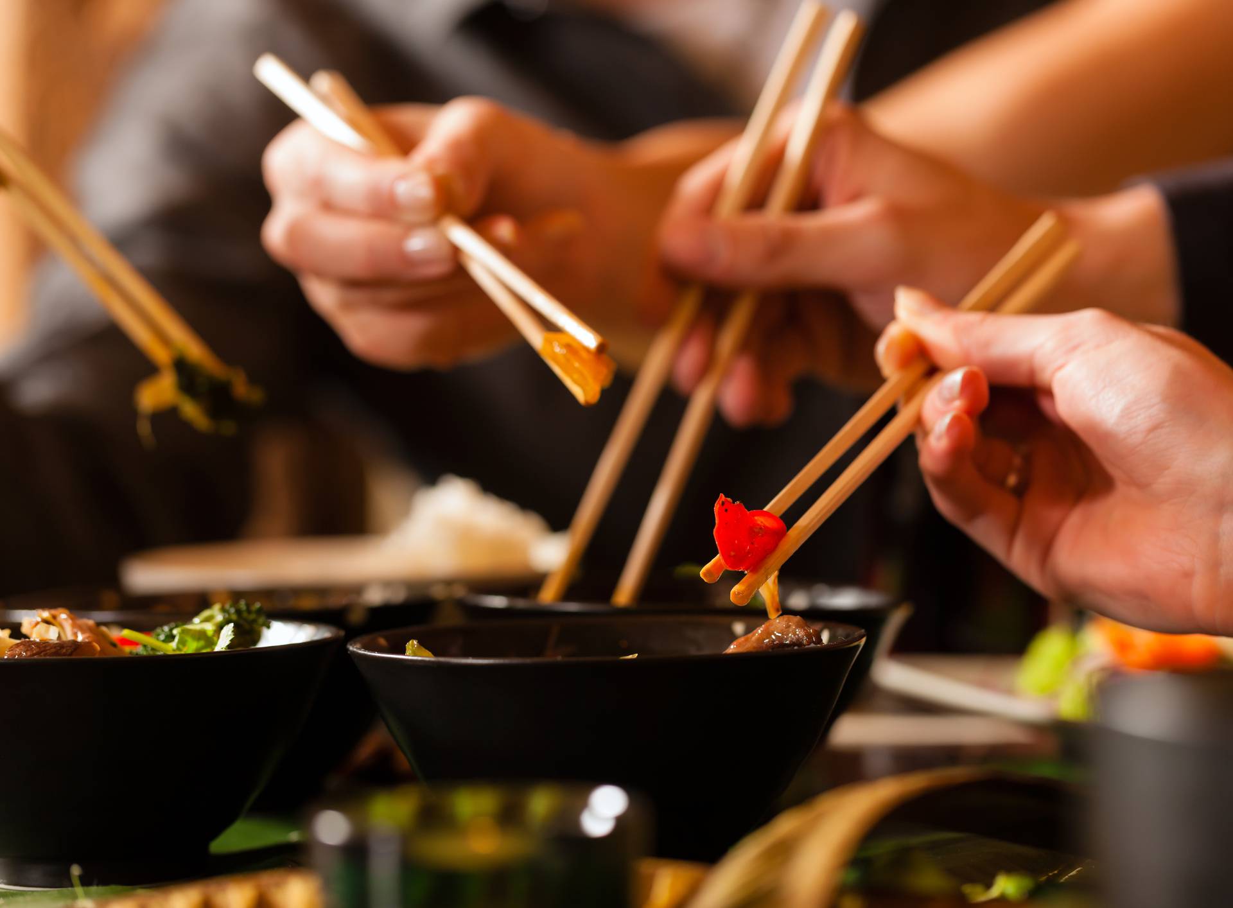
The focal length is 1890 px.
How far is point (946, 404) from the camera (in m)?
0.557
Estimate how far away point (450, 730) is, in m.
0.460
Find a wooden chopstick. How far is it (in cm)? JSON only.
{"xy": [740, 311], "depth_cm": 71.1}
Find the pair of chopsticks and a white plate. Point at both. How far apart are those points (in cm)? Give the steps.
Pair of chopsticks: at (909, 383), depth ~ 57.1 cm
White plate: at (290, 565), depth ~ 87.8 cm
Offset in the image plane ~ 25.1 cm
Depth offset = 87.8 - 57.1 = 30.7 cm
Total distance = sqrt(offset in the image plane**2 + depth offset**2) = sqrt(25.1**2 + 30.7**2) = 39.7 cm
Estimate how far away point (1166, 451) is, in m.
0.558
